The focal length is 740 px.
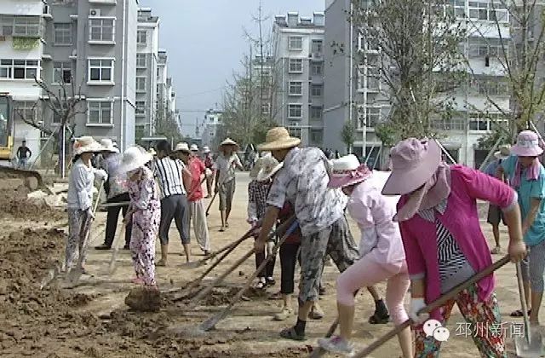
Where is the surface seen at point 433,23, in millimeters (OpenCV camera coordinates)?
(3690, -3553, 16938)

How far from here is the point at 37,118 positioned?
47.1 metres

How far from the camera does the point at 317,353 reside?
4.89 metres

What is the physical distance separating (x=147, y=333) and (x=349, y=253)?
1.84 meters

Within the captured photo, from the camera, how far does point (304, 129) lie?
227ft

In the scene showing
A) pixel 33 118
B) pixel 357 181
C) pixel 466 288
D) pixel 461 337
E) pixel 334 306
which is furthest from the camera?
pixel 33 118

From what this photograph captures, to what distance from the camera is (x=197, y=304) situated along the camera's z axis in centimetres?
734

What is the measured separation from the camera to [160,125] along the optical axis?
6284cm

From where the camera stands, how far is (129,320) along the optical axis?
661 centimetres

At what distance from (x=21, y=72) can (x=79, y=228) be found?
4269cm

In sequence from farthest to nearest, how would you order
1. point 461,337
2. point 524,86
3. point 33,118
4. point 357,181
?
1. point 33,118
2. point 524,86
3. point 461,337
4. point 357,181

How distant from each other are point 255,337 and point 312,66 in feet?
218

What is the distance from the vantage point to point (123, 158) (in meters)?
7.74

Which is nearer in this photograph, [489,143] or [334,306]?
[334,306]

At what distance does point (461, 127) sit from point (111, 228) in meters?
43.5

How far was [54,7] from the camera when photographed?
52.0 m

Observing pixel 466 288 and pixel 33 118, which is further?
pixel 33 118

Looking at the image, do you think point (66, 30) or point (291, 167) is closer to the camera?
point (291, 167)

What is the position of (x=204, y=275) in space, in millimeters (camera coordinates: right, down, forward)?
(-720, 1028, 7875)

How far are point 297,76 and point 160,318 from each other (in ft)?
215

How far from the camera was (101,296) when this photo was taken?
25.8 feet

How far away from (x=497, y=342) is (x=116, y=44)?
4928 cm

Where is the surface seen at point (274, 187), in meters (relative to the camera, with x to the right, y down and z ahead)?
(0.02, 0.07, 6.01)
